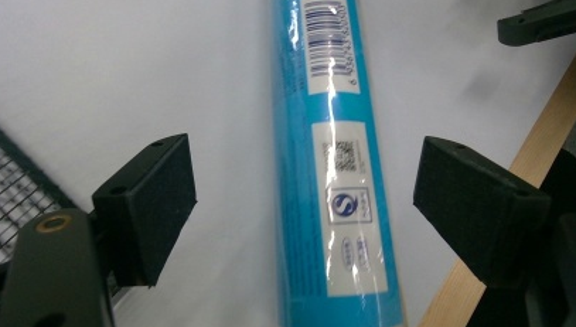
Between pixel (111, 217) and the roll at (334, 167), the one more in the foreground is pixel (111, 217).
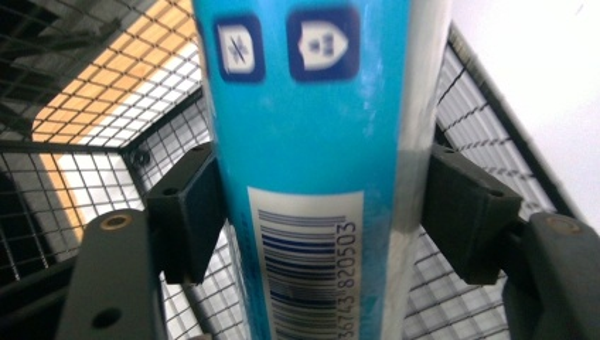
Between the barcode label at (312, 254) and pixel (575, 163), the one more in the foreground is the barcode label at (312, 254).
